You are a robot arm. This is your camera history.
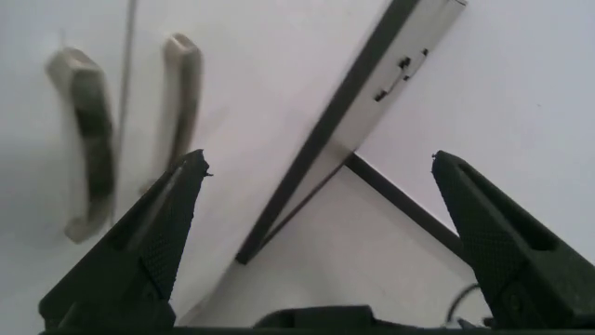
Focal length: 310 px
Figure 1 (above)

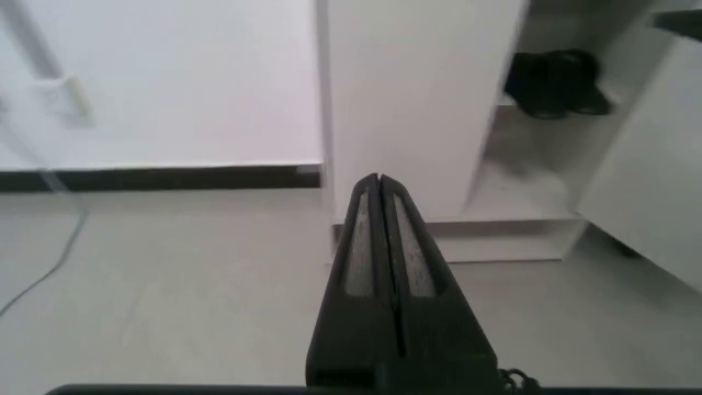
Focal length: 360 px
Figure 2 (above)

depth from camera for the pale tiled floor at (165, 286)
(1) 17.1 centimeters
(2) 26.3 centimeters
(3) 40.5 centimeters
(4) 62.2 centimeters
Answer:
4
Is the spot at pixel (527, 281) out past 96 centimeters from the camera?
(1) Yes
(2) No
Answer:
2
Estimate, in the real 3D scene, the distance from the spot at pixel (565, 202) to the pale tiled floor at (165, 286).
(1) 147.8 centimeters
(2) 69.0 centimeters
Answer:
2
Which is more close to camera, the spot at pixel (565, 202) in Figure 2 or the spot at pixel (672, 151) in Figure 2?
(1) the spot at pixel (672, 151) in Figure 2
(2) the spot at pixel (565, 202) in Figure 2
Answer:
1
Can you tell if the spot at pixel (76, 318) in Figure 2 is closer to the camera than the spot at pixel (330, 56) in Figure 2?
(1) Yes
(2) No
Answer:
2
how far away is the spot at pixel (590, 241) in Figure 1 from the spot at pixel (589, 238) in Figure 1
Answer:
0.9 centimeters
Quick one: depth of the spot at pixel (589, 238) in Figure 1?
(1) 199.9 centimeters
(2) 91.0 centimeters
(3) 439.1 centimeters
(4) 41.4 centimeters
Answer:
2
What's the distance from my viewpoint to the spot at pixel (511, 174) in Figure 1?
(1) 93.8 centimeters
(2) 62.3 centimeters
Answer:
1
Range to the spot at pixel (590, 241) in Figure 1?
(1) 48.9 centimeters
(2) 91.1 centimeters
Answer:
2
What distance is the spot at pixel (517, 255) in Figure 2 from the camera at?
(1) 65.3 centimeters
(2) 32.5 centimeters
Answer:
1
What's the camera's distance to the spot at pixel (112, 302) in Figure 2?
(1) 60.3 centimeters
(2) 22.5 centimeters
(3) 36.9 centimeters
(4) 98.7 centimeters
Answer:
1
